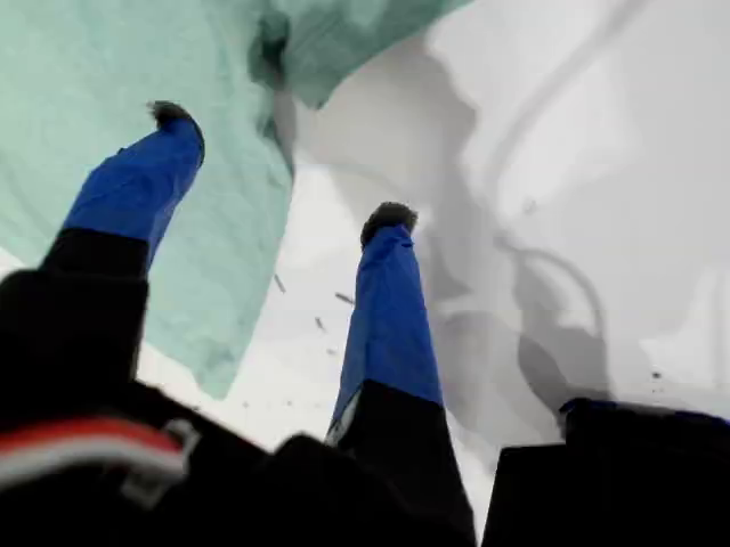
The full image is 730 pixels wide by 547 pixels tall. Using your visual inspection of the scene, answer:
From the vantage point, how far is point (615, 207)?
0.663 feet

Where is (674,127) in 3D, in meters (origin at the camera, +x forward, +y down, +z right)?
(0.181, -0.047, 0.100)

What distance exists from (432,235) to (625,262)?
7.5cm

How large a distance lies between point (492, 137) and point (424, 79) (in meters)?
0.032

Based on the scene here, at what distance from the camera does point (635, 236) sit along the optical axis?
0.678ft

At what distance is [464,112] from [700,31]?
7.3 cm

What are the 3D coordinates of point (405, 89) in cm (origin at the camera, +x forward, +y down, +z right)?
(20.6, -6.8, 1.6)

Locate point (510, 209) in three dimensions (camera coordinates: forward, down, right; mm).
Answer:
(217, -25, 58)

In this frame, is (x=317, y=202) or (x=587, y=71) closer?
(x=587, y=71)

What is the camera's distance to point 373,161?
0.745 ft

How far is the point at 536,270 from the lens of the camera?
22.9 centimetres

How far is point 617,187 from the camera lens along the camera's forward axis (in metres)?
0.198

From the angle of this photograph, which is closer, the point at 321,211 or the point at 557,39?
the point at 557,39

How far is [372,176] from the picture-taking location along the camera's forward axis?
23.1 centimetres

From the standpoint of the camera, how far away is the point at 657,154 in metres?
0.188

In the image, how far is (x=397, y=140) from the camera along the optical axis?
0.218 meters

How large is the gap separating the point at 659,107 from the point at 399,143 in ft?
0.291

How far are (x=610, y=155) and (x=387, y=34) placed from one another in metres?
0.087

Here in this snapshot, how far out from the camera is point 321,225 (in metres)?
0.258

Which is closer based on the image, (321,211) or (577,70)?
(577,70)
